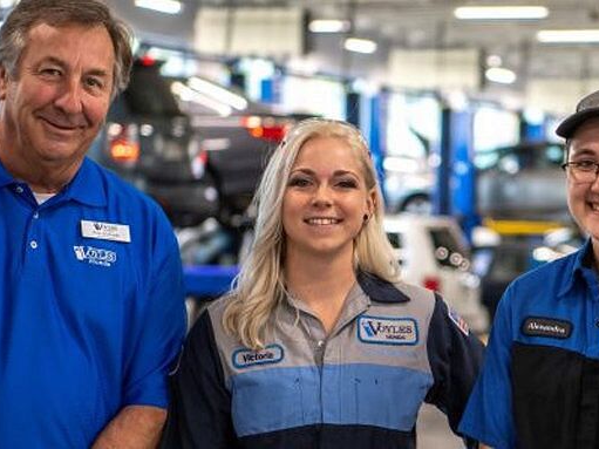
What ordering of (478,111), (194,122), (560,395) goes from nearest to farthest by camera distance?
(560,395) < (194,122) < (478,111)

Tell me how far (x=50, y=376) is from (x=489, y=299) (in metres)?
12.2

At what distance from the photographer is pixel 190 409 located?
286cm

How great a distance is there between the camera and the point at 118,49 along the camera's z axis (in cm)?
283

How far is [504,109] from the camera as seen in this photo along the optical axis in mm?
29751

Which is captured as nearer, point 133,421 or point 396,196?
point 133,421

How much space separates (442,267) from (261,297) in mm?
10647

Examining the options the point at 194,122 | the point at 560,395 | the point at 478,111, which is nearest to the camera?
the point at 560,395

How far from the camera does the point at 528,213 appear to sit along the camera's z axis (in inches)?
808

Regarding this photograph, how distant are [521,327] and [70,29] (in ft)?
3.16

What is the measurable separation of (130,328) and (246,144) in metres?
6.73

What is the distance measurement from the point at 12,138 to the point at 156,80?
687 centimetres

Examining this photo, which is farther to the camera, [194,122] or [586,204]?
[194,122]

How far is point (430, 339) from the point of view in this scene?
2.96 m

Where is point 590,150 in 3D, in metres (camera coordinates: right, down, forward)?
(0.51, -0.13, 2.66)

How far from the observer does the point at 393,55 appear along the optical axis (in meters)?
22.3

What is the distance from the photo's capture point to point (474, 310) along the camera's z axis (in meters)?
14.1

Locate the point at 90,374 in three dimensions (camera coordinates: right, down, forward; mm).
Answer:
(-372, 268, 2764)

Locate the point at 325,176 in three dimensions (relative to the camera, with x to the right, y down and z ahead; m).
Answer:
(0.05, -0.09, 2.89)

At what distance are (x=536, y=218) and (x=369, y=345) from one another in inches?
694

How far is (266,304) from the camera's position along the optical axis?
9.49 feet

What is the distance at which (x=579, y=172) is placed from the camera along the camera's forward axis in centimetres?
268

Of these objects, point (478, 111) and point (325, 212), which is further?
point (478, 111)
